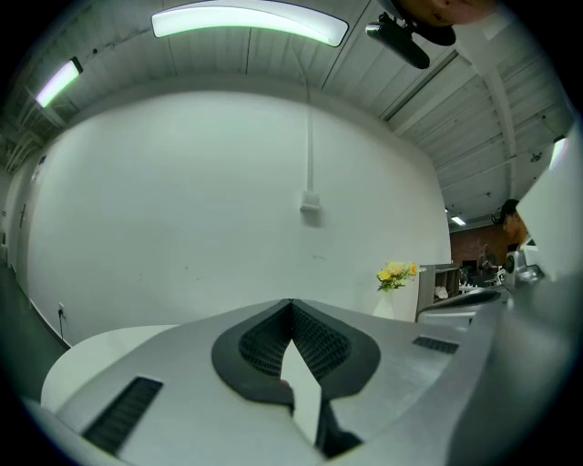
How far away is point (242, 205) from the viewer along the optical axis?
1.872 feet

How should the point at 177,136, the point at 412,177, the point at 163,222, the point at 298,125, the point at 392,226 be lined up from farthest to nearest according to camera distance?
1. the point at 412,177
2. the point at 392,226
3. the point at 298,125
4. the point at 177,136
5. the point at 163,222

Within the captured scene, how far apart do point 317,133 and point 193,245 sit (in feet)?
3.073

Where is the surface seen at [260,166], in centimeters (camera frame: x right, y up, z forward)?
(-15.4, 32.9, 62.2)

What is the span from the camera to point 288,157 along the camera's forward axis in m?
0.673

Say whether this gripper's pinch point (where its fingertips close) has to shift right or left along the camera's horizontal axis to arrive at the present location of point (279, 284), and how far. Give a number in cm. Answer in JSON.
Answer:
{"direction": "left", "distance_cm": 6.1}

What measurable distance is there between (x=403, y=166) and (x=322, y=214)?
109.8 centimetres

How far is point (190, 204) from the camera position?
20.07 inches

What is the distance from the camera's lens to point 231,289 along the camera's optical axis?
50.5 cm

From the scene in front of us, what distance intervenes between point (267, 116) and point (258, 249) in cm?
79.5

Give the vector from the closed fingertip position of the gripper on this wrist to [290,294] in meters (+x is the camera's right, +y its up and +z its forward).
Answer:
(-0.015, -0.211, 0.453)

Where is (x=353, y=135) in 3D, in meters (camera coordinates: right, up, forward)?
(0.475, 0.754, 0.868)

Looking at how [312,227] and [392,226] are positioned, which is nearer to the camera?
[312,227]

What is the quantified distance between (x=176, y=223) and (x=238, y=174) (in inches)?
13.81

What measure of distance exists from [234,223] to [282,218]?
20.9 cm

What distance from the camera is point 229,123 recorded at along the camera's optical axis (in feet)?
2.020

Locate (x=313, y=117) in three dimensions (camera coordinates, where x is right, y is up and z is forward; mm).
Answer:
(154, 809, 788)

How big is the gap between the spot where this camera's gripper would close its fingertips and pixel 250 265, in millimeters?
472

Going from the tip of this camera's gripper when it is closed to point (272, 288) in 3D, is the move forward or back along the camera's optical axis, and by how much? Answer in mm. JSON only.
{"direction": "forward", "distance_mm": 439}

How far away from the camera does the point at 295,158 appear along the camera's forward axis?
68.3cm

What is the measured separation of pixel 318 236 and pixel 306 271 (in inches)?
6.88

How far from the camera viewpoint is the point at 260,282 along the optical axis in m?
0.539

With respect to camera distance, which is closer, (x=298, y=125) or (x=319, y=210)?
(x=319, y=210)

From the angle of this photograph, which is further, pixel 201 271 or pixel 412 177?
pixel 412 177

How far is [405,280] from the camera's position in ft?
1.445

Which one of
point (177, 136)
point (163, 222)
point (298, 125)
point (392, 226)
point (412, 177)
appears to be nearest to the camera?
point (163, 222)

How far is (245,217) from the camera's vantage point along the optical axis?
1.857 feet
